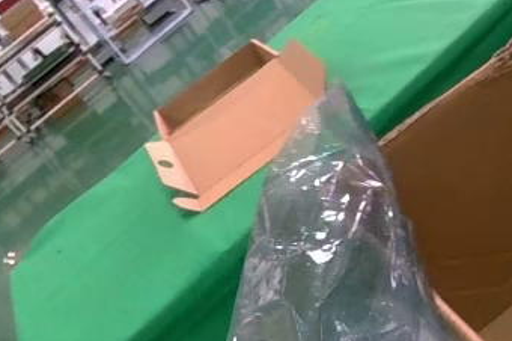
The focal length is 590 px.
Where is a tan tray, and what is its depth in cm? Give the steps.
Pixel: (235, 121)
Endpoints: (159, 175), (317, 60)
Apparent span = √((317 − 159)² + (175 − 60)²) = 195 px
Real span ≈ 29.4 cm
Depth = focal length × real span ÷ apparent span = 590 × 29.4 ÷ 195 = 89.0 cm
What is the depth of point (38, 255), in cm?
107.9
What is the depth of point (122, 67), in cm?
686.0
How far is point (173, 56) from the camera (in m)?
6.010
